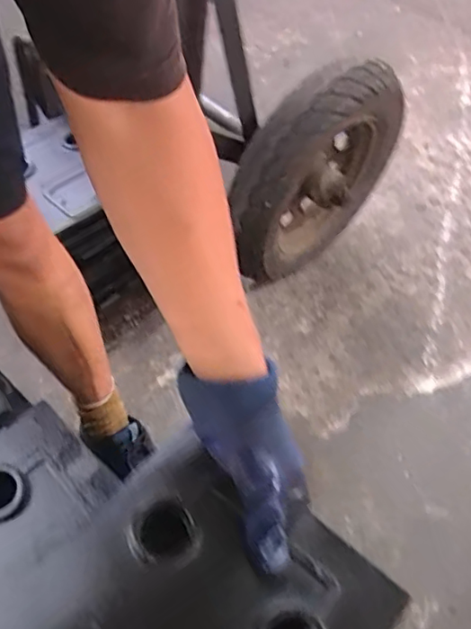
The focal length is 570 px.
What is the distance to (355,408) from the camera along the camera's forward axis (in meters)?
0.997

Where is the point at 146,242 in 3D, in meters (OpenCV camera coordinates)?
(-0.058, -0.046, 0.369)

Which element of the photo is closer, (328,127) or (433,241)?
(328,127)

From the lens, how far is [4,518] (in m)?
0.495

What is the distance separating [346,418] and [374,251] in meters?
0.410

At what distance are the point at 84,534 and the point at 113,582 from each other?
12.2 cm

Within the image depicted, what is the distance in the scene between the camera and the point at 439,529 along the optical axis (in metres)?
0.893

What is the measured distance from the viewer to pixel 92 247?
3.456 feet

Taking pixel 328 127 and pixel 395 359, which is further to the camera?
pixel 395 359

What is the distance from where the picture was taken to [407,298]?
1156mm

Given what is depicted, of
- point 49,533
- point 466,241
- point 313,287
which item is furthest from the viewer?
point 466,241

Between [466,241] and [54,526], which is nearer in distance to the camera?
[54,526]

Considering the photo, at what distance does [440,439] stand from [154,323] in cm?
54.5

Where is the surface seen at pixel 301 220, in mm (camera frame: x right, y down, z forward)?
(124, -177, 1090)

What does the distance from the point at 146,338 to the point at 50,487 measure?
1.775ft

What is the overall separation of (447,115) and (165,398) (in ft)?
3.432

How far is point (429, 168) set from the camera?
4.574 ft

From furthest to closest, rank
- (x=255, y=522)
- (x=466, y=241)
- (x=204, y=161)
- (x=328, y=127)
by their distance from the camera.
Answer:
(x=466, y=241), (x=328, y=127), (x=255, y=522), (x=204, y=161)

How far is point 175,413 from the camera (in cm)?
96.5

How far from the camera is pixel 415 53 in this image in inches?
65.58

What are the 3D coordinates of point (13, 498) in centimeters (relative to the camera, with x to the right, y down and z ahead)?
(-20.1, 16.7, 50.4)

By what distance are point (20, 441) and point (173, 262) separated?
0.900 ft

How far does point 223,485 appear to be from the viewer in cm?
43.0
